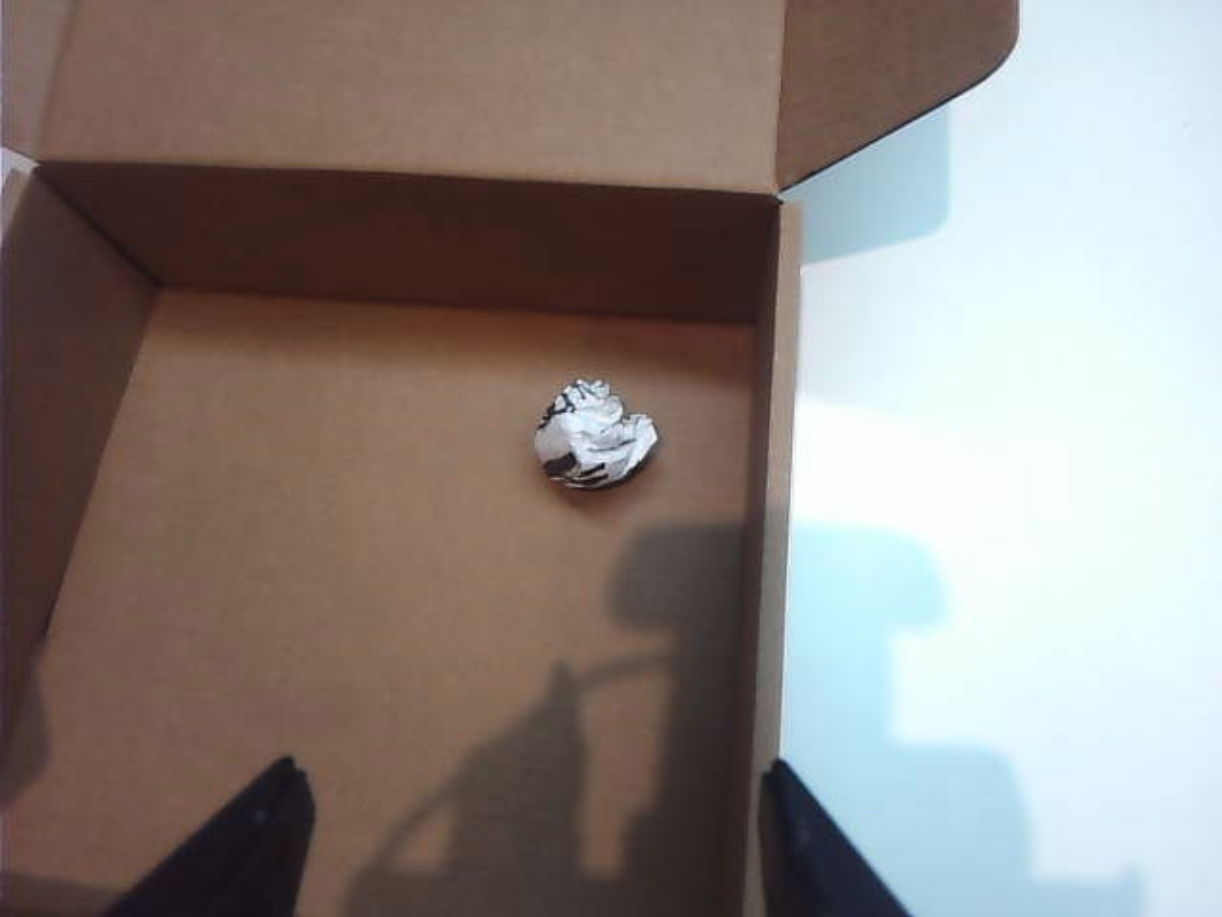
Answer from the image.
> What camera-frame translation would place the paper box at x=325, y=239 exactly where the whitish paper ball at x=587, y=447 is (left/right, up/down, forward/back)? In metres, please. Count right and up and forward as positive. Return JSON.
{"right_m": 0.075, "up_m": -0.059, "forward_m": -0.019}
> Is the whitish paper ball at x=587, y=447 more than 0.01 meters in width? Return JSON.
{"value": true}
